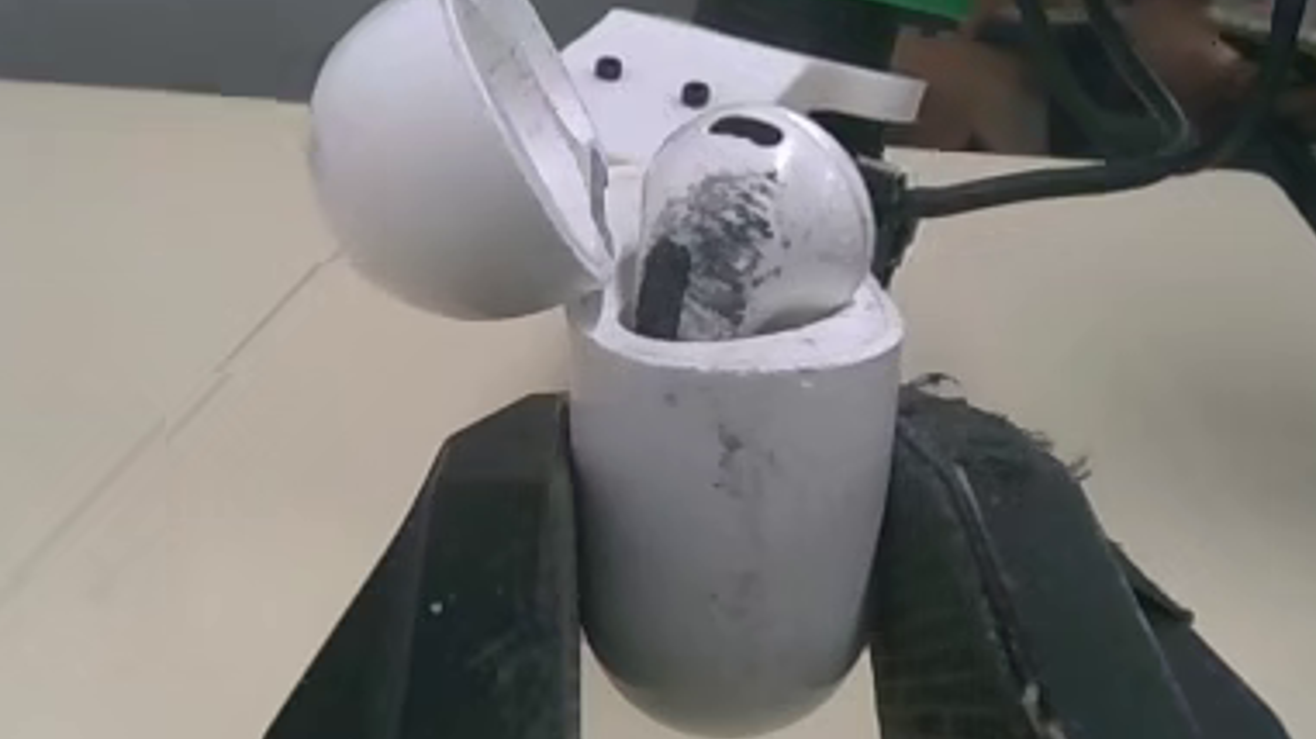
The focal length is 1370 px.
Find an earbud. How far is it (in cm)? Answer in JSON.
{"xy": [758, 229], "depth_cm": 7.9}
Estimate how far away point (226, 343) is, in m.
0.43
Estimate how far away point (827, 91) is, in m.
0.28
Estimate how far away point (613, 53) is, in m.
0.27
